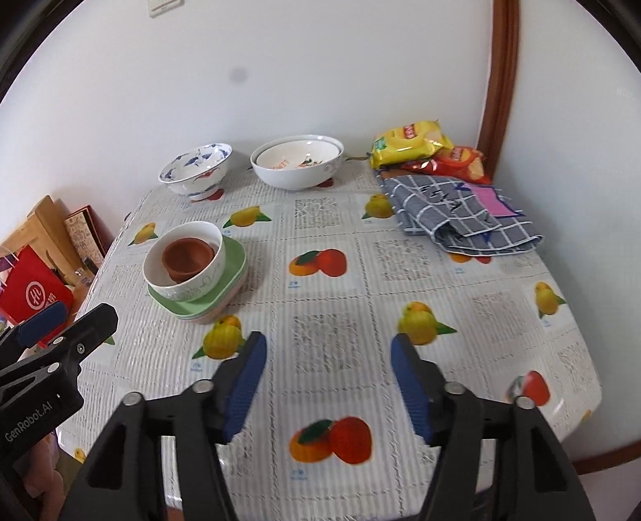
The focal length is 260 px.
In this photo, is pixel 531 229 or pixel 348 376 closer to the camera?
pixel 348 376

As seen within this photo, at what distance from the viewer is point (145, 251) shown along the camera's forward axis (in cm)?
42.0

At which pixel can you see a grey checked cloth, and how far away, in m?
(457,214), 0.392 m

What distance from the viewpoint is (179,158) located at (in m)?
0.53

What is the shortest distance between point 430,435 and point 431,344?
0.785 feet

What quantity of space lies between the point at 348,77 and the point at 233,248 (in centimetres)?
47.2

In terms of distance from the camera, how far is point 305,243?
0.40m

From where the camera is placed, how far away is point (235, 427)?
0.07 meters

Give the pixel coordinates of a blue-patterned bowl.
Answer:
[196,168]

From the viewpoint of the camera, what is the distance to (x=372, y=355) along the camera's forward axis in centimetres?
27.0

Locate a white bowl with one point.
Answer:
(165, 282)

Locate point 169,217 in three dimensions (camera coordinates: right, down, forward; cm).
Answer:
(-33.2, -9.8, 48.7)

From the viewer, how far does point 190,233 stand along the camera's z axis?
13.32 inches

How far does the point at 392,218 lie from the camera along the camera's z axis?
437mm

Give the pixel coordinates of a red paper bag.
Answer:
(32, 295)

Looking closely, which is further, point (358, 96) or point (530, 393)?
point (358, 96)

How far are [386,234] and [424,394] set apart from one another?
13.76 inches

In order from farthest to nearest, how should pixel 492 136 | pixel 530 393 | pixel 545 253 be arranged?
pixel 492 136 → pixel 545 253 → pixel 530 393

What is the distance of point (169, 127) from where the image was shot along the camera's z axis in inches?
20.14

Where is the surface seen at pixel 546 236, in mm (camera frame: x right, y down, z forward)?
(533, -67, 426)

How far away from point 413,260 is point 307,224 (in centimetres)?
18.4
